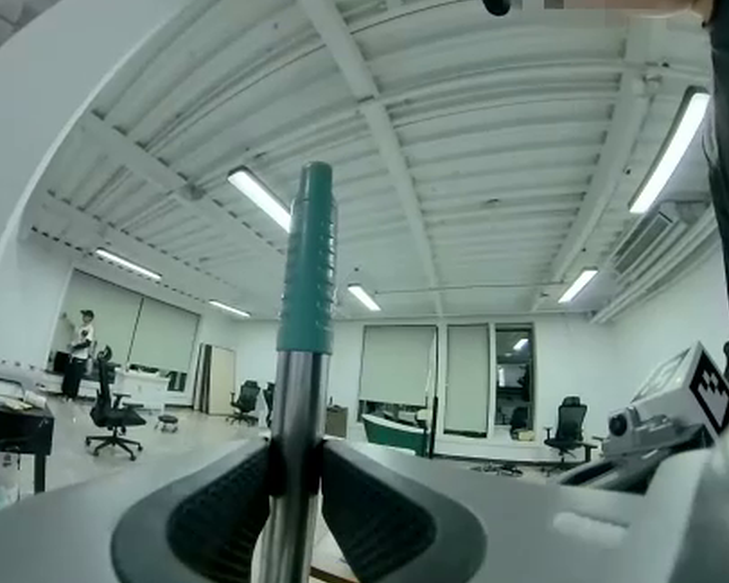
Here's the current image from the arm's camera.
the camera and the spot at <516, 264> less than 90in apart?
no

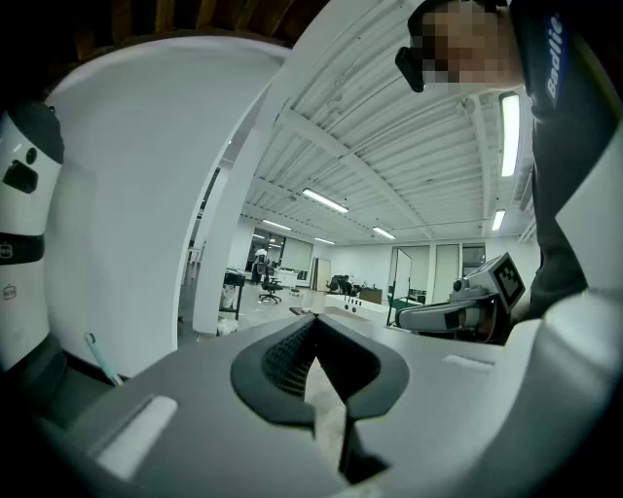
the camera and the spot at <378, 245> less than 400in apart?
yes

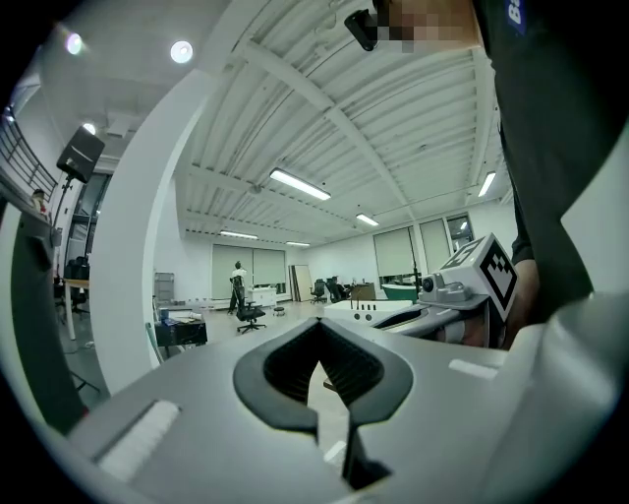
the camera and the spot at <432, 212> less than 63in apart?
no

